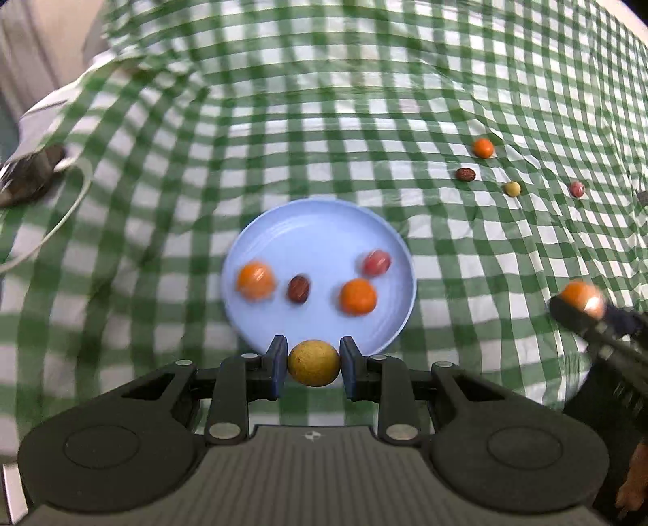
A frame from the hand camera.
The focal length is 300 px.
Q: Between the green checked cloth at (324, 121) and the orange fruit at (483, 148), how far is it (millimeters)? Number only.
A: 273
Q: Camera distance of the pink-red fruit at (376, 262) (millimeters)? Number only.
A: 309
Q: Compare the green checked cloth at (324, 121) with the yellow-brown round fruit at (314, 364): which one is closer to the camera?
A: yellow-brown round fruit
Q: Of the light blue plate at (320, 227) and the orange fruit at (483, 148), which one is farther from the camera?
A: orange fruit
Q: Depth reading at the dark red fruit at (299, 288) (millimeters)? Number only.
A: 299
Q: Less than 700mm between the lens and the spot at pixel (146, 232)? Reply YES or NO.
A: YES
